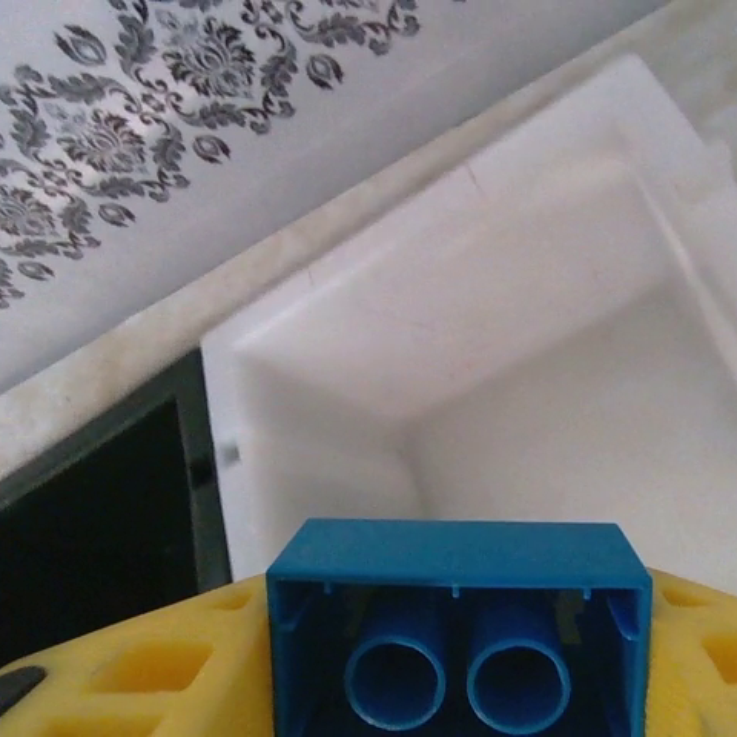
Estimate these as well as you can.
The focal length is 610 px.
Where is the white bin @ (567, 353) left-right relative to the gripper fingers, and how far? From here, 38 mm right.
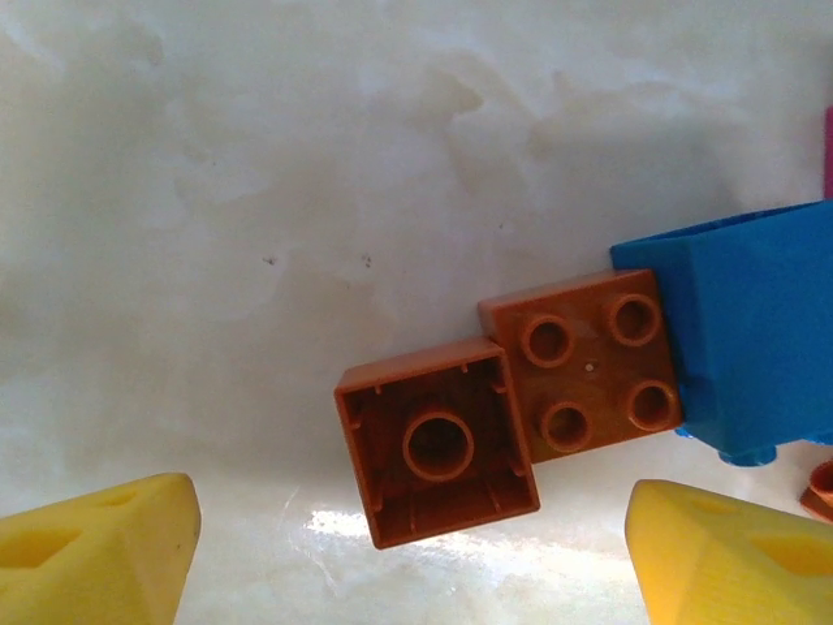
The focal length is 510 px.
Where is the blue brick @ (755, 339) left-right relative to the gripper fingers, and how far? From here, 57 mm right.
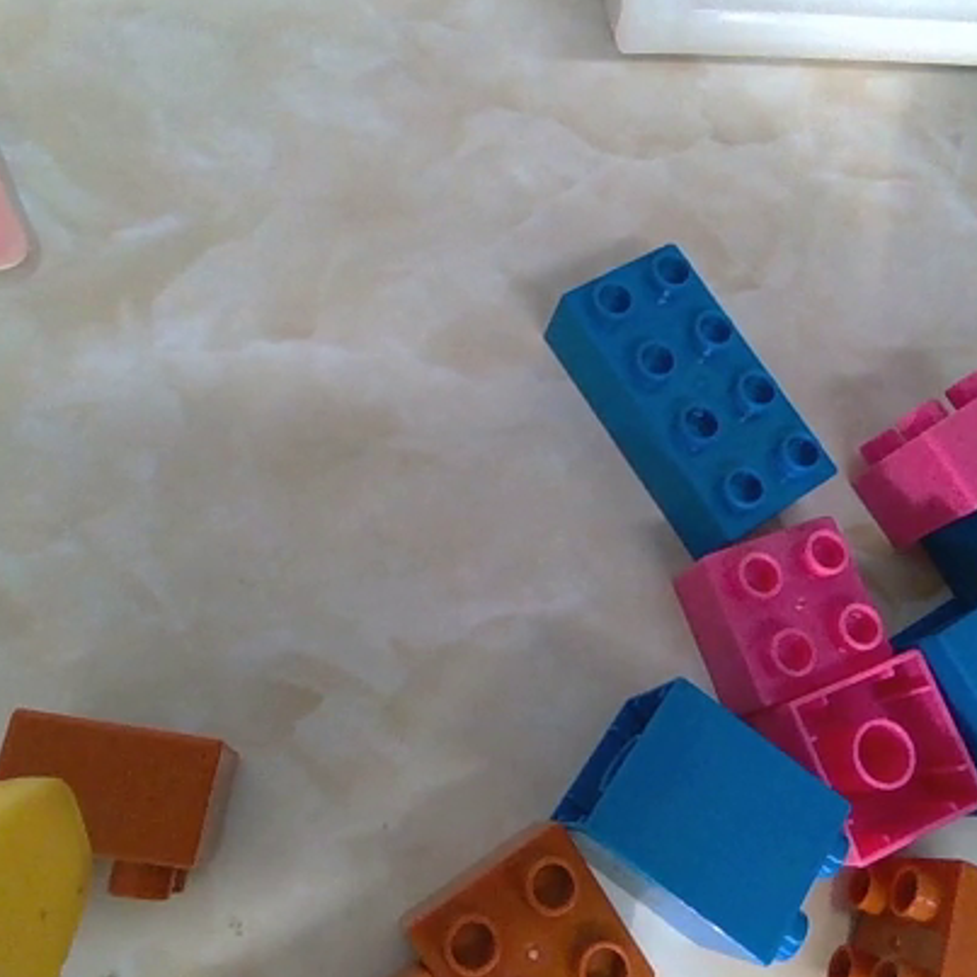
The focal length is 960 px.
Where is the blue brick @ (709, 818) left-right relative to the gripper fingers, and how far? From here, 26 mm right.
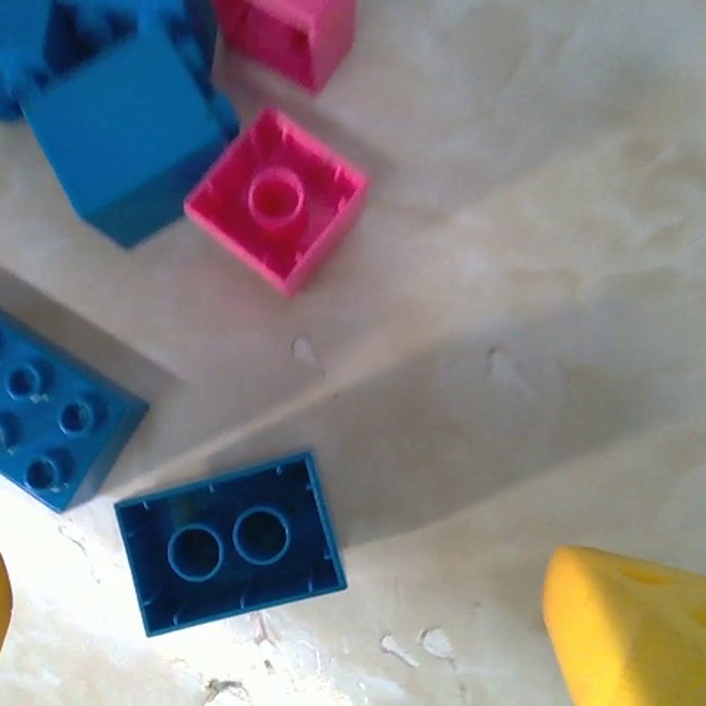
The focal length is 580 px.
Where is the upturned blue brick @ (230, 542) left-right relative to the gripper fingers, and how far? From here, 11 mm left.
